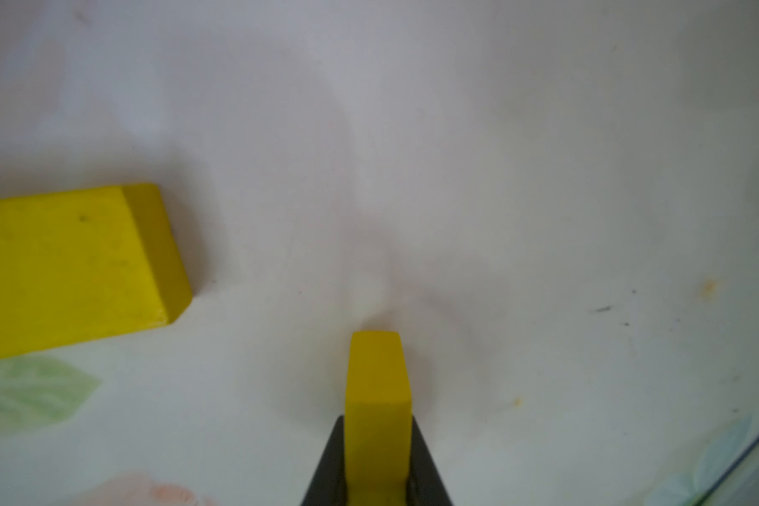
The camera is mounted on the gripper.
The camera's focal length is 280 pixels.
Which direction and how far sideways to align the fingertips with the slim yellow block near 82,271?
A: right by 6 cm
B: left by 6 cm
B
